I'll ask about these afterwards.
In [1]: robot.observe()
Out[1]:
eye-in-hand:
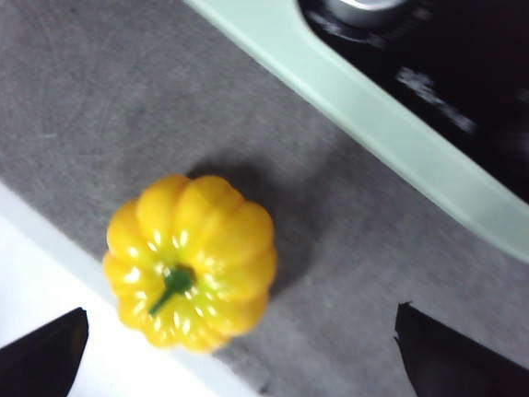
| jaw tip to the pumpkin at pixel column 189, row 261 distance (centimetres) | 6.0 |
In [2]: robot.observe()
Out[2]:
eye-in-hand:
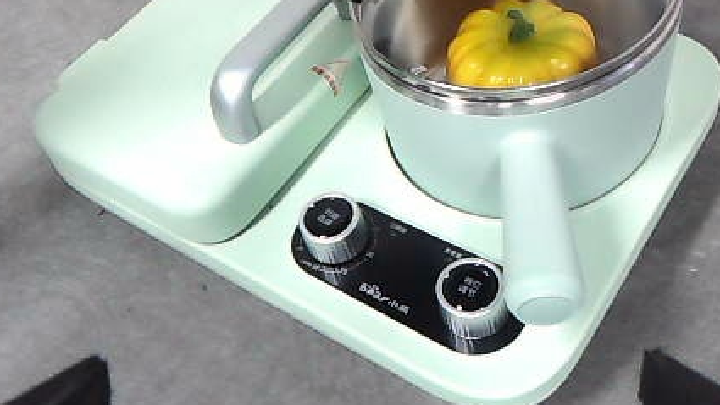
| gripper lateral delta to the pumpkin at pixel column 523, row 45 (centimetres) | right by 7.7 |
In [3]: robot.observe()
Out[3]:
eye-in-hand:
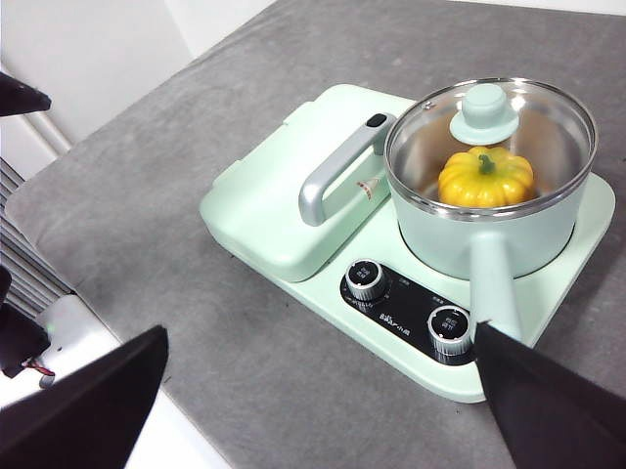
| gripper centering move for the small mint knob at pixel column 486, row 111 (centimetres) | right by 11.8, up by 3.8 |
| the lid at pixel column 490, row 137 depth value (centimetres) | 32.6 |
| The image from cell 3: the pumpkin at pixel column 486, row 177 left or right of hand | right |
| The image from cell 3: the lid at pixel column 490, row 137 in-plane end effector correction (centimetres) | right by 12.4, up by 2.0 |
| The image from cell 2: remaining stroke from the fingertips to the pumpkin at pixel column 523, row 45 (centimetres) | 29.5 |
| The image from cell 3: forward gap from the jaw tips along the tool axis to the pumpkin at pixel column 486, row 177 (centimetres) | 26.5 |
